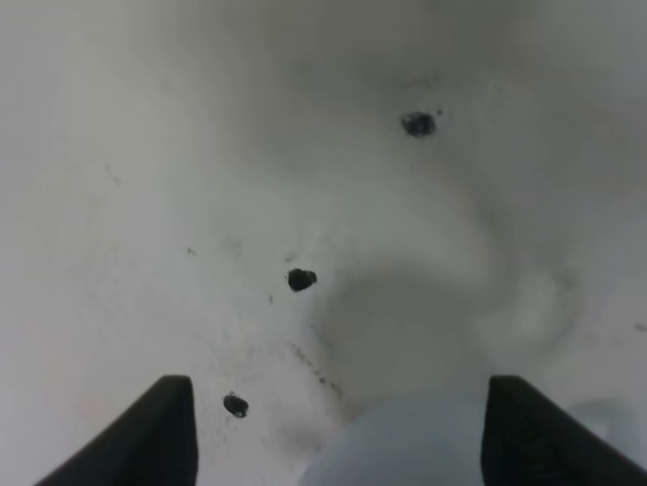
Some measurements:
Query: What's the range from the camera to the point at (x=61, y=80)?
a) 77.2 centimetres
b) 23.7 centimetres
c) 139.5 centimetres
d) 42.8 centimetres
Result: b) 23.7 centimetres
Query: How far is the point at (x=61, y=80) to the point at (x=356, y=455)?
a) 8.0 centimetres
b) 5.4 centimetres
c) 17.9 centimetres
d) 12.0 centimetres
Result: c) 17.9 centimetres
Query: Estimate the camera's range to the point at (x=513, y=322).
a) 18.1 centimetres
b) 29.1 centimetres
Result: a) 18.1 centimetres
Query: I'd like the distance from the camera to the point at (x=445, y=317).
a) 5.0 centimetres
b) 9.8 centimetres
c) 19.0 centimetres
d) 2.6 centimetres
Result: c) 19.0 centimetres
